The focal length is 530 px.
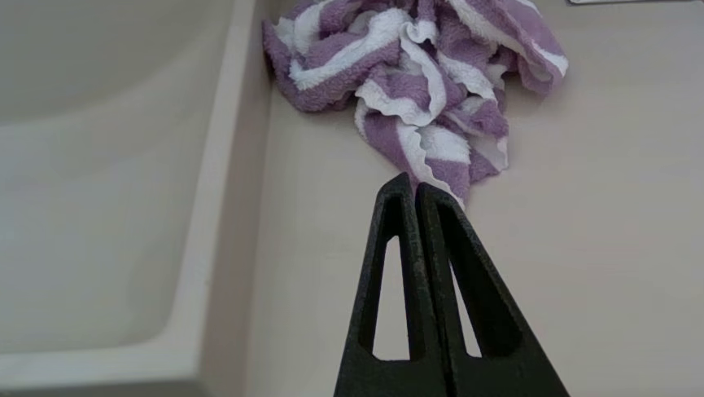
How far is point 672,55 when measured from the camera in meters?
0.395

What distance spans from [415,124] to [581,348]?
6.40 inches

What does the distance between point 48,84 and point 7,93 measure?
0.129 feet

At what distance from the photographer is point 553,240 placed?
0.304 meters

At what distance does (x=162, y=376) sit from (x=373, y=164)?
0.189m

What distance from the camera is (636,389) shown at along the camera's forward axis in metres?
0.244

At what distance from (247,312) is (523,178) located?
0.191 metres

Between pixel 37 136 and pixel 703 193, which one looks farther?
pixel 37 136

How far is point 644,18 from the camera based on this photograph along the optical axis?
42.4cm

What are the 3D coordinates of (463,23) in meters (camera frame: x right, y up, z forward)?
(0.073, 0.114, 0.345)

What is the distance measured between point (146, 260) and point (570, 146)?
29.3 cm

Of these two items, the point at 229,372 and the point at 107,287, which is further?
the point at 107,287

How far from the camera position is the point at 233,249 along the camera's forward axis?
27.6cm

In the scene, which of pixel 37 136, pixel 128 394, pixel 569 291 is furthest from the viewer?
pixel 37 136

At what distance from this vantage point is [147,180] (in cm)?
39.5

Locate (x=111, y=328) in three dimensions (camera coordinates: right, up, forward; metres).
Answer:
(-0.146, -0.079, 0.321)

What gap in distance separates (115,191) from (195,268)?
187 millimetres

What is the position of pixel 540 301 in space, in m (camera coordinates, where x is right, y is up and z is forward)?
(0.103, -0.057, 0.280)

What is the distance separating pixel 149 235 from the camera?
36.2 centimetres

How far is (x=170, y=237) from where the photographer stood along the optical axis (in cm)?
35.5

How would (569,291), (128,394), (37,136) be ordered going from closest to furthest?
(128,394) → (569,291) → (37,136)

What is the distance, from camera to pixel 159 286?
33.4cm

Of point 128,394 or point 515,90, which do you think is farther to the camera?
point 515,90
